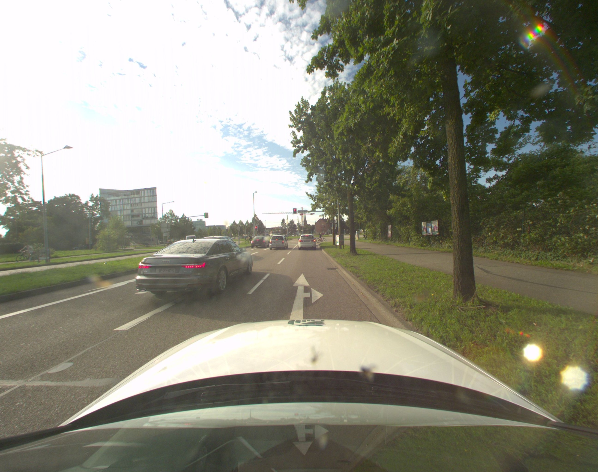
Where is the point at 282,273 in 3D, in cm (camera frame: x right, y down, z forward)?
(-86, 157, 907)

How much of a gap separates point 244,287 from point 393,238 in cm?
1735

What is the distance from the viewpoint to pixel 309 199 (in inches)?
901

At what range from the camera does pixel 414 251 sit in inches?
531

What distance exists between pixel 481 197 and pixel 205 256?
1395 cm

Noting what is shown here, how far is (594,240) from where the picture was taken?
624cm

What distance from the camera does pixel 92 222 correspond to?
62.6 meters

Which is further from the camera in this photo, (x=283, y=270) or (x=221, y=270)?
(x=283, y=270)

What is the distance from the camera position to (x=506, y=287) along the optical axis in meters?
5.21

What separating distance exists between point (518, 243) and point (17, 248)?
280ft

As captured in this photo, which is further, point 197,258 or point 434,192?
point 434,192

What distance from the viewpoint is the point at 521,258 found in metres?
8.21

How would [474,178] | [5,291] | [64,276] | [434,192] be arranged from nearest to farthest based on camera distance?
[5,291] < [64,276] < [474,178] < [434,192]

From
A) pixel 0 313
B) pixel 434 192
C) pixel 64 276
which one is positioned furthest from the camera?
pixel 434 192

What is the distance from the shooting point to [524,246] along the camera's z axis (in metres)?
8.43

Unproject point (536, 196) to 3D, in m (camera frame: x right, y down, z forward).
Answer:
(9.77, -1.58, 9.40)

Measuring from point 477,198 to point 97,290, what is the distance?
16.7m

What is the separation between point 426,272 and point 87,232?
84227 millimetres

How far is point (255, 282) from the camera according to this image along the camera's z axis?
7457mm

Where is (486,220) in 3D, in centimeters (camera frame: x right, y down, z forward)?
(829, -63, 1010)

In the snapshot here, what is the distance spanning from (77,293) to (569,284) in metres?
12.5

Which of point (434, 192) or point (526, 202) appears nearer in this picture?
point (526, 202)

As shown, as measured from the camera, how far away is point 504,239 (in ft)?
30.2
